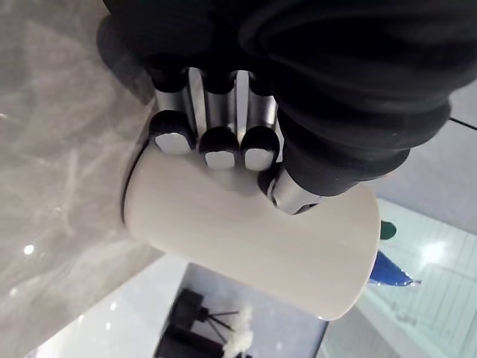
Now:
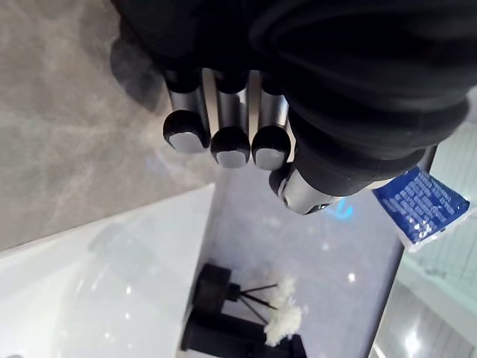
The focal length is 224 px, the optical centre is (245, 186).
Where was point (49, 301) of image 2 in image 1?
hidden
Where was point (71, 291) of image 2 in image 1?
hidden
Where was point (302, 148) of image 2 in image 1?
on the gripper
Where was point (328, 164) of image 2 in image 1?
on the gripper
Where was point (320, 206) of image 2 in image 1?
on the gripper
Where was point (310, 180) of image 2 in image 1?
on the gripper
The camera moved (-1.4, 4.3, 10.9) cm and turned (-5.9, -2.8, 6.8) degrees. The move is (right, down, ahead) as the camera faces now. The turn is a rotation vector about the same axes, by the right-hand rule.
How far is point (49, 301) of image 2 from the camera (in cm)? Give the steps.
Match in image 1: hidden, so can't triangulate
Depth ~ 20.6 cm
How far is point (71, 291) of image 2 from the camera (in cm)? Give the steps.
Match in image 1: hidden, so can't triangulate
Depth ~ 22.2 cm
